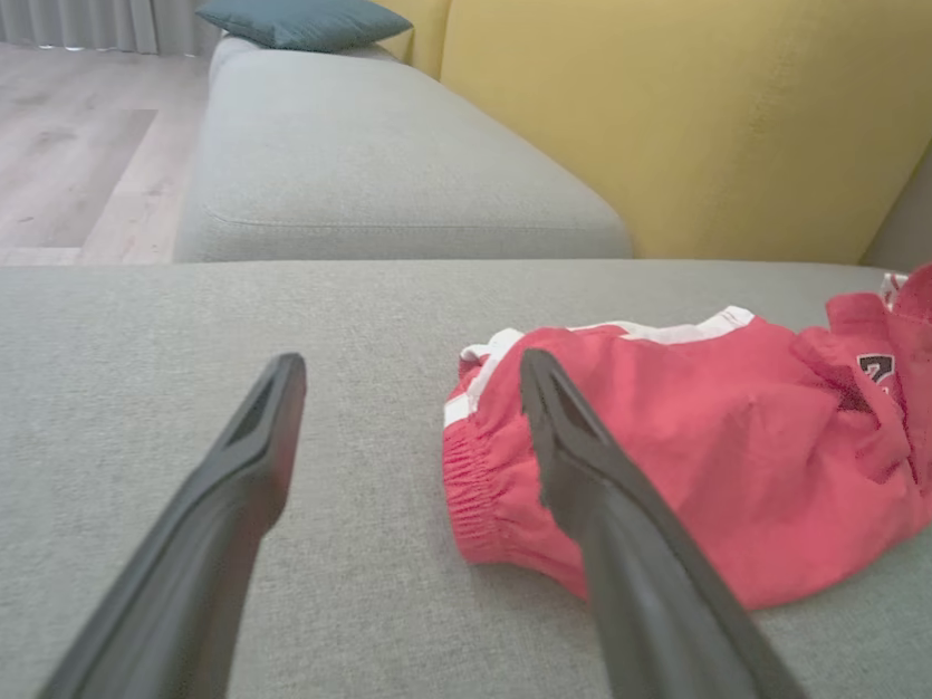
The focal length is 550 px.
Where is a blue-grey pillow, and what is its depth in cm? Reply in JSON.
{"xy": [306, 19], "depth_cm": 148.6}
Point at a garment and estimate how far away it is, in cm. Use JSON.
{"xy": [772, 423], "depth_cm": 24.5}
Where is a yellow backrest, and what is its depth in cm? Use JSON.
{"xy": [723, 69], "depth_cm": 61.3}
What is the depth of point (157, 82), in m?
2.52
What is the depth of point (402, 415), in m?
0.27
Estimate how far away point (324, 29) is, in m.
1.50
